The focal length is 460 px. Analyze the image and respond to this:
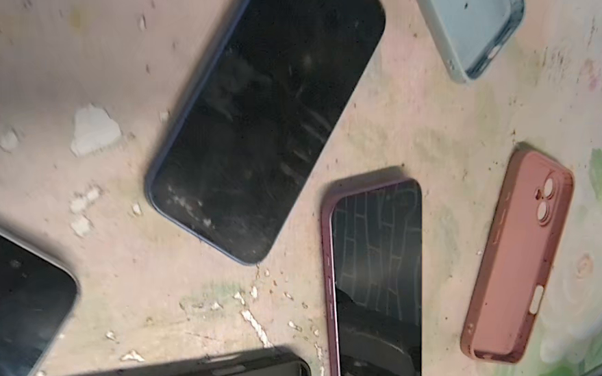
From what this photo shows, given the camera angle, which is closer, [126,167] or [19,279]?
[19,279]

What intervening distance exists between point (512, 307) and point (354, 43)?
9.63 inches

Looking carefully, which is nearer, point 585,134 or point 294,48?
point 294,48

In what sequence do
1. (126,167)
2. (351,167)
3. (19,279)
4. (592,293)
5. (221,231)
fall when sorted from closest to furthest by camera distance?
1. (19,279)
2. (126,167)
3. (221,231)
4. (351,167)
5. (592,293)

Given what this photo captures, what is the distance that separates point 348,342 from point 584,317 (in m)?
0.30

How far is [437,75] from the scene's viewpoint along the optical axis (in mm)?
307

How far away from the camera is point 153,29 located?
0.659ft

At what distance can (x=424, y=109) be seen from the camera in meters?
0.30

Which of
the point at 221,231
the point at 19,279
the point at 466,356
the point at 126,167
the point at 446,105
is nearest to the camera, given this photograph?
the point at 19,279

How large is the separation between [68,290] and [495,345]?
0.32 m

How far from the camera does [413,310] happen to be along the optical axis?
30.0 cm

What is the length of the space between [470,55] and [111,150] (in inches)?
9.26

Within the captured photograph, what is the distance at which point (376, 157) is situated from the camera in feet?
0.93

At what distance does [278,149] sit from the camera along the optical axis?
0.23 meters

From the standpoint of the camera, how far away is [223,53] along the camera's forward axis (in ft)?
0.69

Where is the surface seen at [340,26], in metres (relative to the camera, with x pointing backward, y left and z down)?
(-0.248, -0.018, -0.075)

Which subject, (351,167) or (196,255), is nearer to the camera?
(196,255)

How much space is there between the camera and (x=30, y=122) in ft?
0.57

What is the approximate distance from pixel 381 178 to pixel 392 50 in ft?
0.23

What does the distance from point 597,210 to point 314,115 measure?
331mm

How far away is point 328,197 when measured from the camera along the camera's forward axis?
265 millimetres

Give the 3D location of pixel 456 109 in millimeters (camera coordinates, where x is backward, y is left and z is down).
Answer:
(-319, -99, -45)

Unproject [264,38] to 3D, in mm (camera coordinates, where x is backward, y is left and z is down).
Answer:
(-223, 19, -63)
